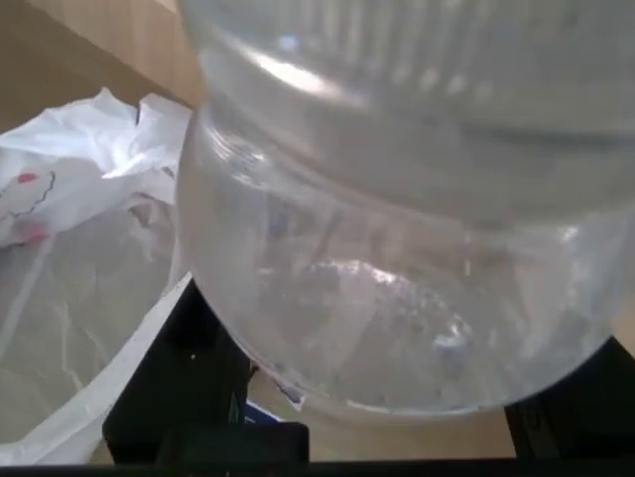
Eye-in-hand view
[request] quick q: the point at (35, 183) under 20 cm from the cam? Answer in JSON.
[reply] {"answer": false}
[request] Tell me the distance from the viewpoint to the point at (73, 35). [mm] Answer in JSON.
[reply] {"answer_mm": 538}
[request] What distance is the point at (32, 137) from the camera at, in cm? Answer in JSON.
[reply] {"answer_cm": 32.6}
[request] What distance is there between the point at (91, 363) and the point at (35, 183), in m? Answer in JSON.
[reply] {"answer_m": 0.159}
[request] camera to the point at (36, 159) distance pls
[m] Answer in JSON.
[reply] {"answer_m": 0.333}
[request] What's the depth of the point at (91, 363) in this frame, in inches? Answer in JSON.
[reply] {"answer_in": 14.2}
